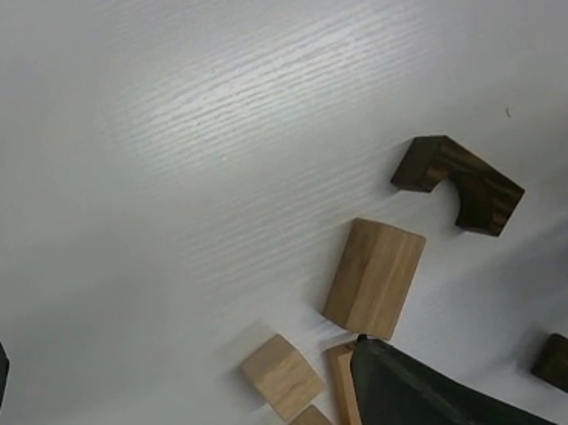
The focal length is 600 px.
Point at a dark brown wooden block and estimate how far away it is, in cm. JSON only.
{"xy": [492, 197], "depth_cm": 32.1}
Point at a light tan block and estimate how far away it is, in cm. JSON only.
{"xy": [280, 373], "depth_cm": 31.5}
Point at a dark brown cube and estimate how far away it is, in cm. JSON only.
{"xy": [562, 362], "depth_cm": 36.4}
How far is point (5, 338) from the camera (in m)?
0.31
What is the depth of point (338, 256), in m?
0.34
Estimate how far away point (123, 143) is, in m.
0.30
